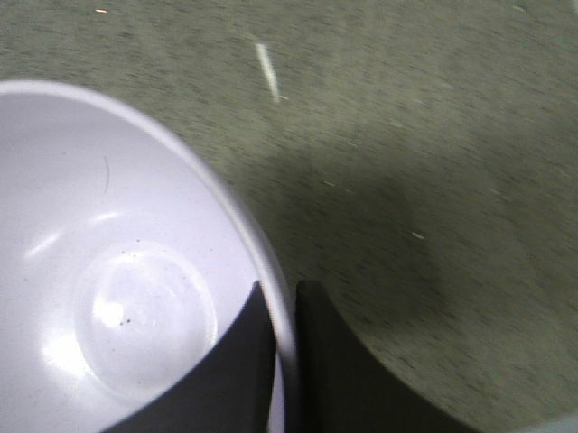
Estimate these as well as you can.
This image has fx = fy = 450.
[request] How far are pixel column 478, row 150 and pixel column 98, row 266 from each other? Give it in centimetres.
[reply] 28.7 centimetres.
[request] Which is at less depth: pixel column 478, row 150 or pixel column 282, row 19?
[reply] Pixel column 478, row 150.
[request] From this vantage point, how far off is pixel column 443, row 139? Give it in centimetres.
[reply] 34.7 centimetres.
[request] What is the true 3D distance from pixel column 443, row 139 to pixel column 240, row 221? Give it in centimetres.
[reply] 28.1 centimetres.
